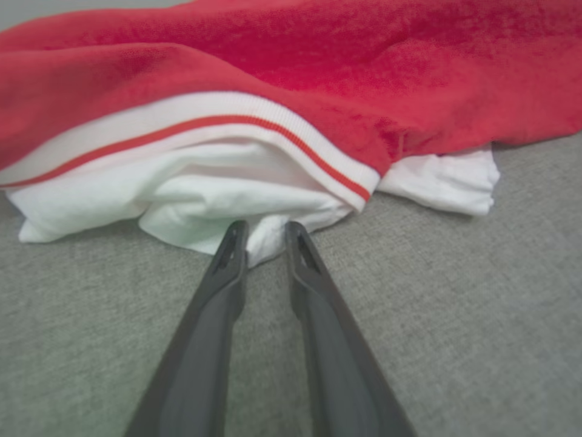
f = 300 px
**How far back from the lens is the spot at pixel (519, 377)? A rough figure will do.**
92 millimeters

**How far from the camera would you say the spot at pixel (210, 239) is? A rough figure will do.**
104 millimeters

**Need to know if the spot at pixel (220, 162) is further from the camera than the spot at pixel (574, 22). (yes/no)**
No

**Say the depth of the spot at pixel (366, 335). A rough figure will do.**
94 millimeters

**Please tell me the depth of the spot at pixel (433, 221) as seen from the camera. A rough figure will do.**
119 millimeters

